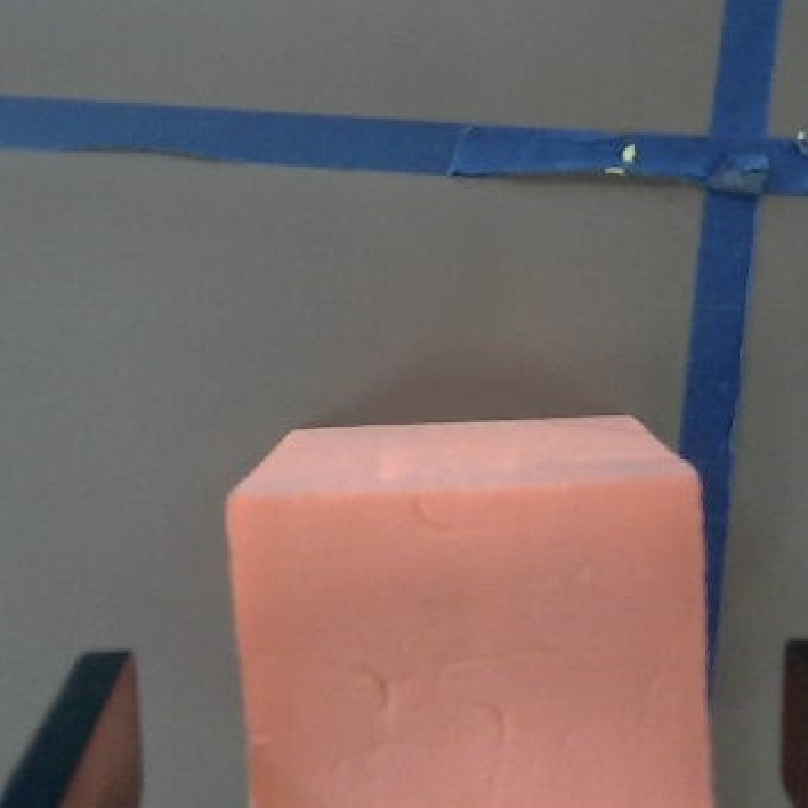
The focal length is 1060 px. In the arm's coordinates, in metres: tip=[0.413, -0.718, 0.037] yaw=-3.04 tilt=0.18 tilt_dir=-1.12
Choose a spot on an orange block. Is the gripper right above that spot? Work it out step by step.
Orange block: at (469, 599)
Spot straight below the gripper: (453, 670)
Error right in the image ≈ 0.003 m
Error up in the image ≈ 0.018 m
Image right, in the arm's axes = (cos(yaw), sin(yaw)) = (cos(-3.04), sin(-3.04)) = (-0.995, -0.101)
Image up, in the arm's axes = (-sin(yaw), cos(yaw)) = (0.101, -0.995)
Move = error right × image right + error up × image up = 0.003 × (-0.995, -0.101) + 0.018 × (0.101, -0.995) = (-0.001, -0.018) m
Goal = tip + move = (0.413, -0.718) + (-0.001, -0.018) = (0.412, -0.736) m
Distance to move = √((-0.001)² + (-0.018)²) = 0.018 m
Lined up (within 0.02 m)? 0.018 < 0.02, so yes
